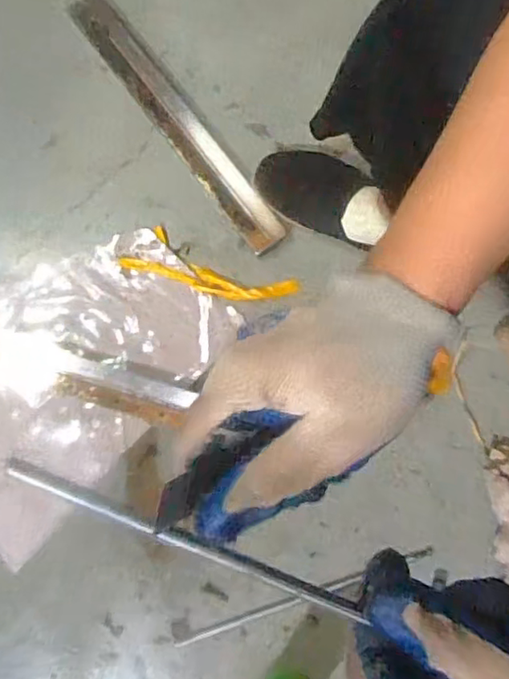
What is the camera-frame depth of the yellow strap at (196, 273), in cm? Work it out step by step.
Edge pixels: (117, 258), (298, 290)
Actual size parallel to the image plane ≈ 24.2 cm
Apparent size = √((298 − 117)² + (290 − 258)²) = 184 px
Focal length ≈ 610 px
Distance = focal length × actual size / apparent size = 610 × 24.2 / 184 = 80.2 cm
